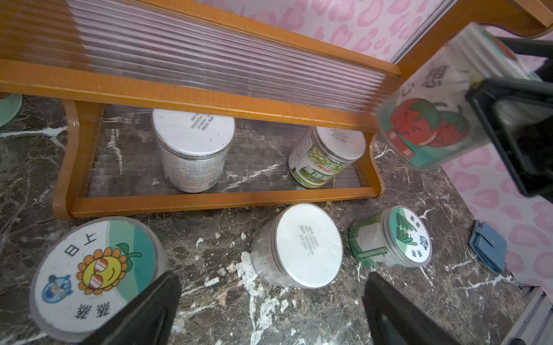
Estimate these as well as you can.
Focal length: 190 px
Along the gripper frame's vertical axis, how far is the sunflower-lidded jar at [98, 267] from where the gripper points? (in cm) You'd move 4.5 cm down.
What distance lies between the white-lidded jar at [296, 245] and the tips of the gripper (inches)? Looks like 4.5 in.
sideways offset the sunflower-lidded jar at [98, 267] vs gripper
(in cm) Something like 13.6 cm to the left.
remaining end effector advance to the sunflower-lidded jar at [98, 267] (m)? Roughly 0.042 m.
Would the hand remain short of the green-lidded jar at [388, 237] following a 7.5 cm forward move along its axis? Yes
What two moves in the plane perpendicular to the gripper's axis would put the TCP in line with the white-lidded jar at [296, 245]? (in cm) Move the gripper 2.8 cm to the right and 6.9 cm down.
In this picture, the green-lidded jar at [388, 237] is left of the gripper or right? Going by the photo, right.
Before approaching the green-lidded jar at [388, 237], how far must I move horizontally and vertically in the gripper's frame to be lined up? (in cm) The sideways and vertical offset from the gripper's axis to the green-lidded jar at [388, 237] is 17.2 cm to the right and 11.8 cm down.
